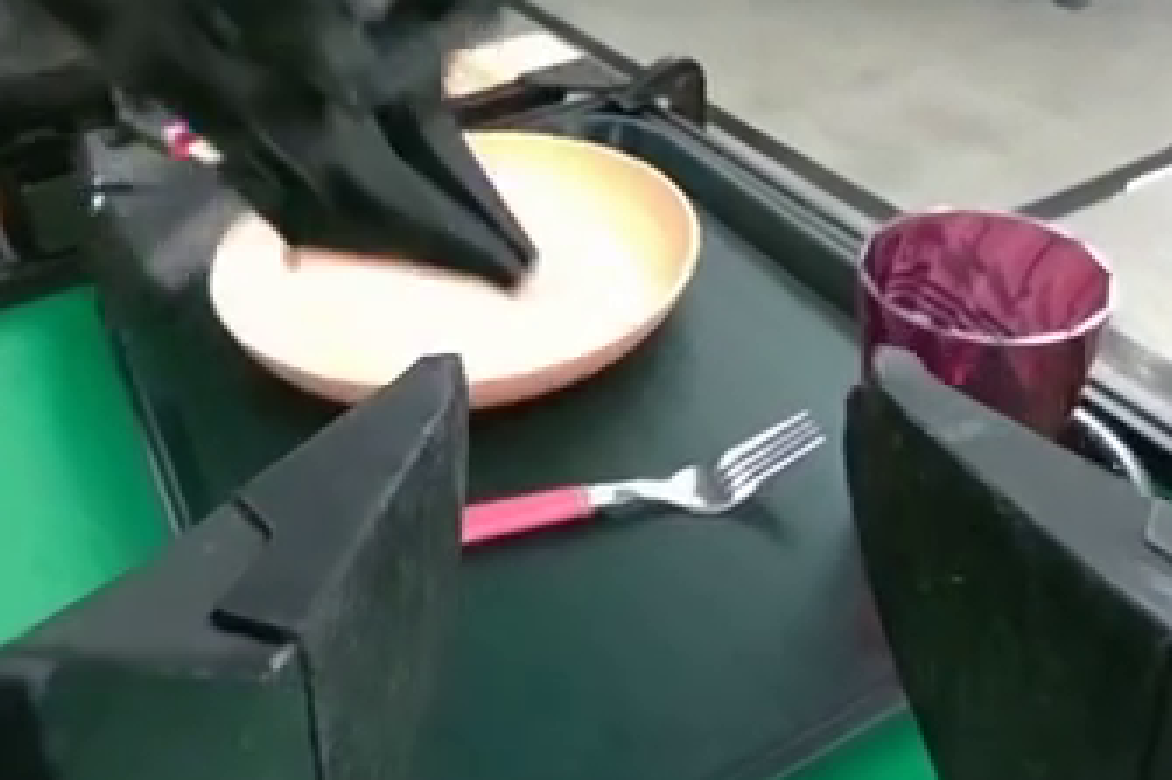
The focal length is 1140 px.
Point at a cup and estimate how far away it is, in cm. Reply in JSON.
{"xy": [981, 285], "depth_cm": 44.6}
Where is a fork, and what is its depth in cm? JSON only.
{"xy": [715, 480], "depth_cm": 47.8}
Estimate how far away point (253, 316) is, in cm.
56.1
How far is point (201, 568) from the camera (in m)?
0.07
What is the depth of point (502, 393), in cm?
50.4
